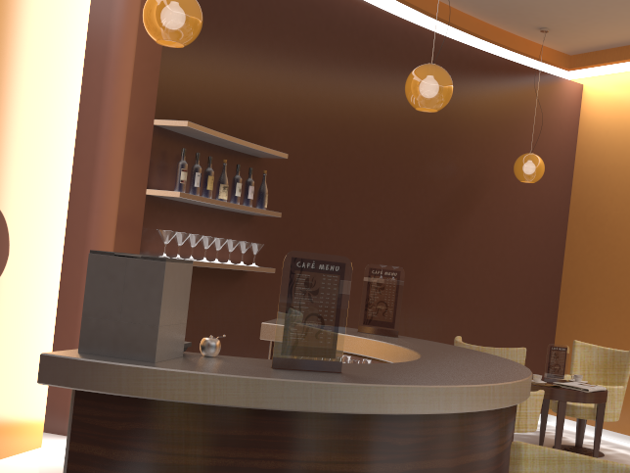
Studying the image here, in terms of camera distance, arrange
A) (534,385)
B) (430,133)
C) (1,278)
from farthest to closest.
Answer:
(430,133) > (534,385) > (1,278)

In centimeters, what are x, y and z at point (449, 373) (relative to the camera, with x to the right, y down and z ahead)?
(54, 55, 343)

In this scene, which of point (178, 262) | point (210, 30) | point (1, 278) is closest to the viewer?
point (178, 262)

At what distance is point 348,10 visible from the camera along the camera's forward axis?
7478 millimetres

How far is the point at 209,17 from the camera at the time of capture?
6.07 metres

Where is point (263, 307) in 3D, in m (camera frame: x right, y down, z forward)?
(-0.41, 0.57, 6.88)

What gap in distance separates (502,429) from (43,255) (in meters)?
3.60

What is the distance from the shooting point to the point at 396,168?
8.05 meters

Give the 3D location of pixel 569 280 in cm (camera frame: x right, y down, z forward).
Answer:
(282, 49, 946)

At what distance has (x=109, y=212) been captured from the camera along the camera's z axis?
651cm

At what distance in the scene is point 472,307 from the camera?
8.81 meters

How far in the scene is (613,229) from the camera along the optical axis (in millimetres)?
9042

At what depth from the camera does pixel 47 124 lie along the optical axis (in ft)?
19.1

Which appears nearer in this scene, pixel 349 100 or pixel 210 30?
pixel 210 30

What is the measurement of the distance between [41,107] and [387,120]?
3.28m

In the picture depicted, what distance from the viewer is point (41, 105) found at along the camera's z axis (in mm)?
5738

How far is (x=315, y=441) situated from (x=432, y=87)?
9.72 ft

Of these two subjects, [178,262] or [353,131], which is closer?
[178,262]

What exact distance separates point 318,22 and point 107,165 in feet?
6.88

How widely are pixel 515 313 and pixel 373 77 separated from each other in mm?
3102

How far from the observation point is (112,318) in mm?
2861

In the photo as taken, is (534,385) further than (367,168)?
No

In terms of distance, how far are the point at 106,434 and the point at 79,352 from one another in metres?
0.29
